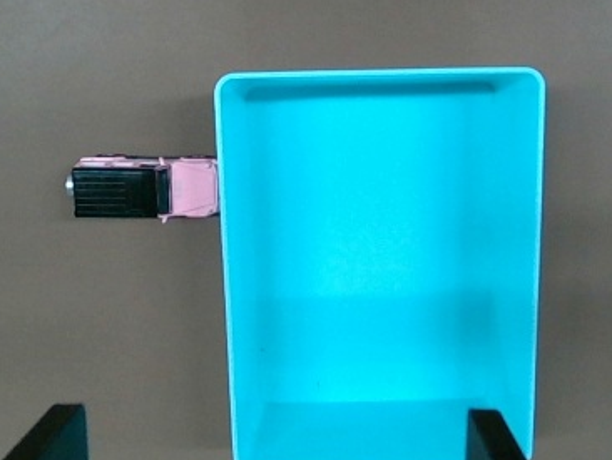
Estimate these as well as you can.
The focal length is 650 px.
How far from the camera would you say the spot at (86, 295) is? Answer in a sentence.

The spot at (86, 295) sits about 59.7 cm away.

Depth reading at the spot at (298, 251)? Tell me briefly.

About 58.0 cm.

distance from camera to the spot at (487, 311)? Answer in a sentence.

It's 57.9 cm away.

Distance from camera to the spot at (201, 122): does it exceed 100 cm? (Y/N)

N

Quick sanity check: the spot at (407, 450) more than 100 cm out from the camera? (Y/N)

N

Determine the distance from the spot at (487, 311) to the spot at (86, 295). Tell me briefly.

36.2 cm or so.

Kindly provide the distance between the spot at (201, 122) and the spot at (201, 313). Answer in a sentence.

That's roughly 17.2 cm.

